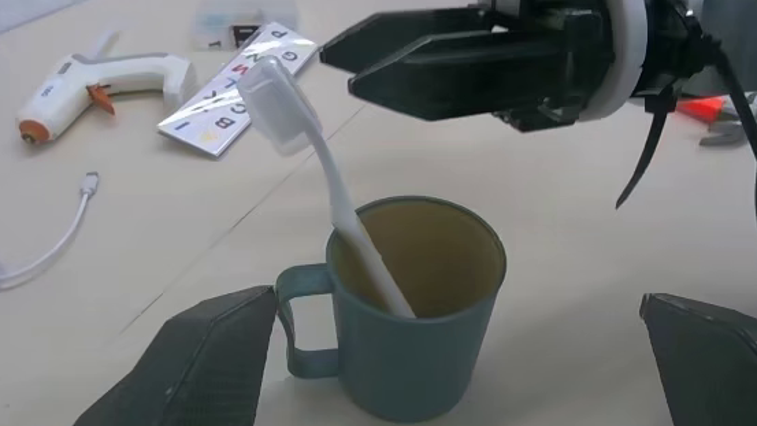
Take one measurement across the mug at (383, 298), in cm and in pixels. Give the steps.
Real size ≈ 11.0 cm
Endpoints: (351, 398), (417, 197)
Size in pixels = √((417 − 351)² + (398 − 197)²) = 212 px
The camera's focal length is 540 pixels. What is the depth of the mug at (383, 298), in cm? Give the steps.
Depth = focal length × real size ÷ size in pixels = 540 × 11.0 ÷ 212 = 28.0 cm
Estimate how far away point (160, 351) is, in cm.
6.9
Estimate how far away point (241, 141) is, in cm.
45.9
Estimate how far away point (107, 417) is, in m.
0.060
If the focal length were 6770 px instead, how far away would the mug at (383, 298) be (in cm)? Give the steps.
Depth = focal length × real size ÷ size in pixels = 6770 × 11.0 ÷ 212 = 351.3 cm
